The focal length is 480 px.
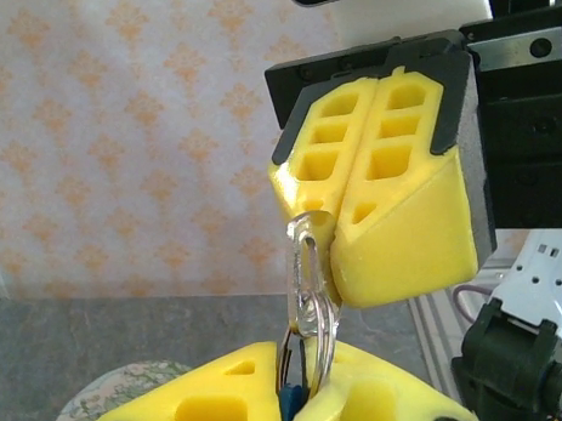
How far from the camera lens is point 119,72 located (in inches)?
26.58

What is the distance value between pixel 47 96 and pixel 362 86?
68.3cm

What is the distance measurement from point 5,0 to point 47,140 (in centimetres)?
20.1

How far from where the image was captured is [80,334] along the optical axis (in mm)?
690

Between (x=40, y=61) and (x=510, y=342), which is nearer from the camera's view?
(x=510, y=342)

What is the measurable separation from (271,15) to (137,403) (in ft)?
2.065

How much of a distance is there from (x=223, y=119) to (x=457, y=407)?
65.9 centimetres

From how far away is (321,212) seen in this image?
10.6 cm

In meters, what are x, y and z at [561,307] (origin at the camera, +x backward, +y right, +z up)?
(-0.409, 0.242, -0.083)

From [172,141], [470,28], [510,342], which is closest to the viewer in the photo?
[470,28]

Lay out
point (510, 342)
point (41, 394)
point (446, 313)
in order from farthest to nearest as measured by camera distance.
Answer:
point (446, 313) → point (41, 394) → point (510, 342)

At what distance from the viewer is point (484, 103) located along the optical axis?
15.0cm

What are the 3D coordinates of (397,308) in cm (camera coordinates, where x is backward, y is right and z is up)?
(-68.5, 16.7, -14.0)

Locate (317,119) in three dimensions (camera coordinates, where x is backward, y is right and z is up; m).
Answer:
(-0.134, 0.010, 0.026)

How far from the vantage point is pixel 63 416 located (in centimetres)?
55.7

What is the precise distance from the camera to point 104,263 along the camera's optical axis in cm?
82.4

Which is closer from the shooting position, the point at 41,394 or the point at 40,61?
the point at 41,394

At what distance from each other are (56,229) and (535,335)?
713 millimetres

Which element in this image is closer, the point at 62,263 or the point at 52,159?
the point at 52,159

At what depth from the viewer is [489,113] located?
0.149 m

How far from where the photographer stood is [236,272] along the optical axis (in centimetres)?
81.4

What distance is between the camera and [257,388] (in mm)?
73
